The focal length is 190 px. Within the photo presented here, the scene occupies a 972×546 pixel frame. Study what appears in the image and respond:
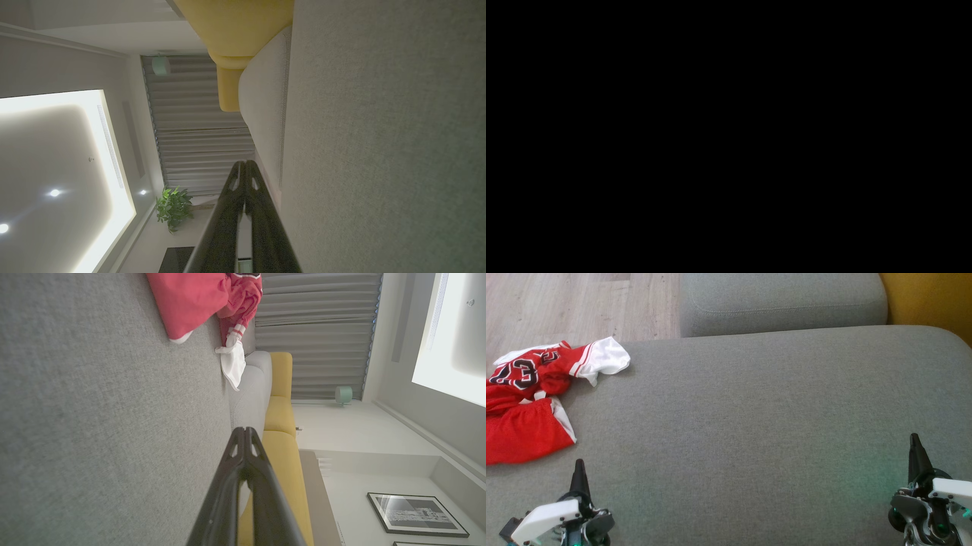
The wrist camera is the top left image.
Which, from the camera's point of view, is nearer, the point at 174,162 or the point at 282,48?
the point at 282,48

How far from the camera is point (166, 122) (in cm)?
375.8

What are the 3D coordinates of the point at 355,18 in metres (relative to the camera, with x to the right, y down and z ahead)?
(0.098, -0.116, 0.157)

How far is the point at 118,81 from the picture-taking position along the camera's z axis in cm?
312.8

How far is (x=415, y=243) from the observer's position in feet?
0.377

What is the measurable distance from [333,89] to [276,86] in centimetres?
39.6

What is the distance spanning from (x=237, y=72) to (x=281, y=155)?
7.641 feet

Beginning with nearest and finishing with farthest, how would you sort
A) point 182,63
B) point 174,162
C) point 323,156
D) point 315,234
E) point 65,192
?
point 323,156, point 315,234, point 65,192, point 182,63, point 174,162

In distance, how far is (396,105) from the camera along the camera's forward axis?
0.125 meters

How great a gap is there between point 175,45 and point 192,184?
2796 millimetres

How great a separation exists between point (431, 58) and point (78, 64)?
325.4 cm

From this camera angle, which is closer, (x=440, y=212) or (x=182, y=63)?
(x=440, y=212)

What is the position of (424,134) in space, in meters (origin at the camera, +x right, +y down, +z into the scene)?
(0.108, -0.010, 0.107)

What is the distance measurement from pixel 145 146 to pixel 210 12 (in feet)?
12.619

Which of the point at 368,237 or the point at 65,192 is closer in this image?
the point at 368,237

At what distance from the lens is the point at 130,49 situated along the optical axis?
2.745 metres

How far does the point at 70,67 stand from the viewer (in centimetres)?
213.0

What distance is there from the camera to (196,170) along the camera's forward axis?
4.142 metres

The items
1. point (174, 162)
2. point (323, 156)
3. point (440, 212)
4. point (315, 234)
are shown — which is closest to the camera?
point (440, 212)

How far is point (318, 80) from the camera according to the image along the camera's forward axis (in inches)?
9.05

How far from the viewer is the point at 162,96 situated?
359.7 centimetres

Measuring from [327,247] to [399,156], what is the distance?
145 millimetres

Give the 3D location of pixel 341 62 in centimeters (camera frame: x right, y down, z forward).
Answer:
(9.6, -8.7, 18.1)
